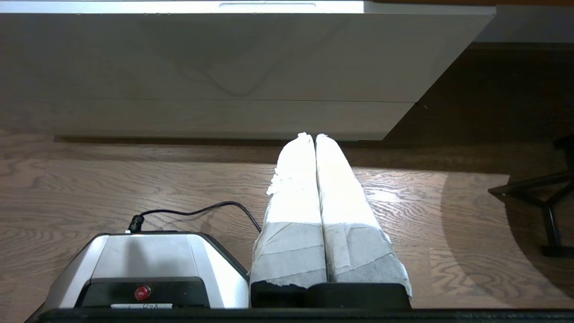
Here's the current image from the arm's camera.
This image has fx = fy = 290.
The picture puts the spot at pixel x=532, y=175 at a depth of 34 inches.
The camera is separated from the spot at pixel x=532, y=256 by 32 inches.
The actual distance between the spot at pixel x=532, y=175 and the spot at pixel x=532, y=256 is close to 10 inches.
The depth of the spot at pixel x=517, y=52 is 39 inches.
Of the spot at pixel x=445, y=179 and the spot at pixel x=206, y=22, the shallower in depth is the spot at pixel x=206, y=22.
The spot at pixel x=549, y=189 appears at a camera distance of 35 inches.
